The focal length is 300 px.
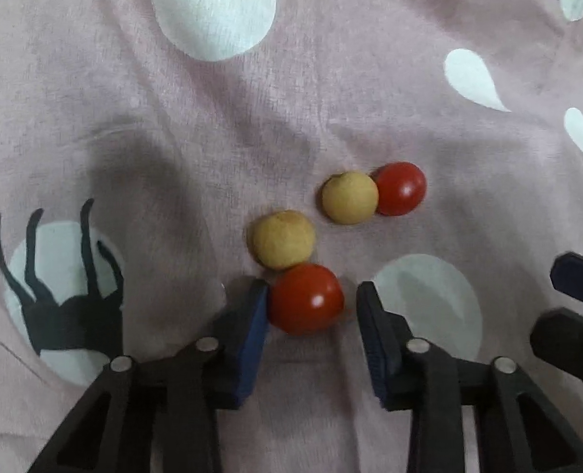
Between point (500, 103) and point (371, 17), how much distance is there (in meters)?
0.14

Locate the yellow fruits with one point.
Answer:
[282,238]

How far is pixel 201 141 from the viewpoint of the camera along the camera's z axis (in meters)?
0.12

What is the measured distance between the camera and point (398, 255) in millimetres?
140

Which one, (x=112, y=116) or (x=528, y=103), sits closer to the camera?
(x=112, y=116)

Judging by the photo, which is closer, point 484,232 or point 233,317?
point 233,317

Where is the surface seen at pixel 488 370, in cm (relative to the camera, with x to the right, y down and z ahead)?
(5.4, 3.9, 6.3)

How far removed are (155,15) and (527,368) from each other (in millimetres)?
256

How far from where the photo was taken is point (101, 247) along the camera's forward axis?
0.10 meters

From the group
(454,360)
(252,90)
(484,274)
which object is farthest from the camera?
(484,274)

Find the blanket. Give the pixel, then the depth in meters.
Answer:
(366, 71), 0.135 meters

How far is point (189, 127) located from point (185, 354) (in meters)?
0.09

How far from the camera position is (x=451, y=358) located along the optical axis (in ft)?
0.22

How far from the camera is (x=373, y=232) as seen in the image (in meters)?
0.14

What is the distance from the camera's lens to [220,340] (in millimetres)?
83

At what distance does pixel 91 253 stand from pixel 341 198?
0.11 m

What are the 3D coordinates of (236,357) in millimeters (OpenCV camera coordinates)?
(-16, 34, 76)

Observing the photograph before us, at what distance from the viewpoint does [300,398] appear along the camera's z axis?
0.11 m

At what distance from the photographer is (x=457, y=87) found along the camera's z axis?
0.16m
